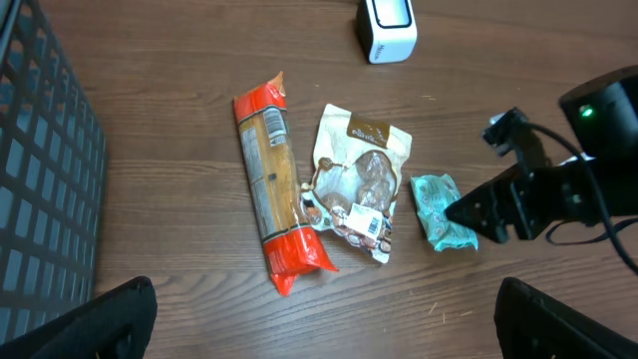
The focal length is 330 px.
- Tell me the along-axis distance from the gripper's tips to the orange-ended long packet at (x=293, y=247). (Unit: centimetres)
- Roughly 24.3 cm.
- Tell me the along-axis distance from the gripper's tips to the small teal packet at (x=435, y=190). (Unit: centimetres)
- Roughly 35.5 cm.
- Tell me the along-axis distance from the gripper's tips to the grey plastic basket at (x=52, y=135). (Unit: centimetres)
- Roughly 18.5 cm.
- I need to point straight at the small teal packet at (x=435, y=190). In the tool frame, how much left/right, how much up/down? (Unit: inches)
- Aligning the claw with the small teal packet at (x=435, y=190) in the gripper frame takes 6.7 in to the right and 6.0 in down.
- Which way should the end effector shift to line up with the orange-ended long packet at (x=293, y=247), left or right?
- Left!
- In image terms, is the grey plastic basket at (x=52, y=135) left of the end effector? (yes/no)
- yes
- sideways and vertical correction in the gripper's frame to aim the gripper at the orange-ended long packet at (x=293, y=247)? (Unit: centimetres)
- To line the gripper up with the orange-ended long packet at (x=293, y=247) in its own frame, it should move 3.2 cm to the left and 17.2 cm down.
